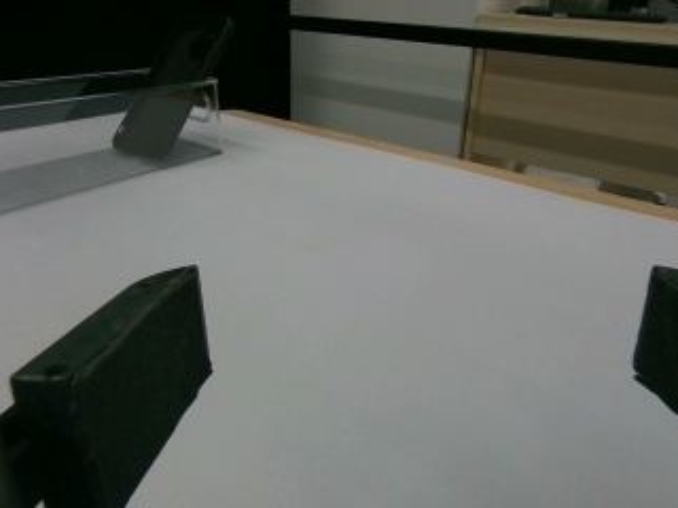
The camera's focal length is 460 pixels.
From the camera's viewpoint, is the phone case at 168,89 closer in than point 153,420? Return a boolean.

false

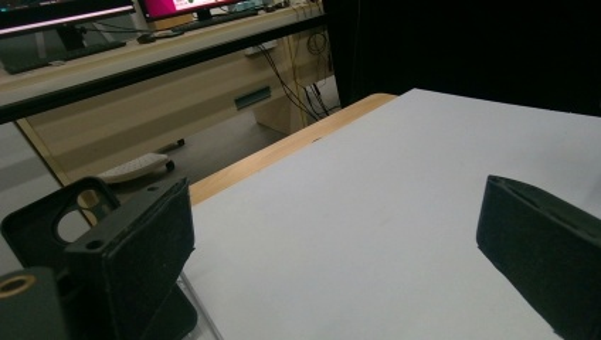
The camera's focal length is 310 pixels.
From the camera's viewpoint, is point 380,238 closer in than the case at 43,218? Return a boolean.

false

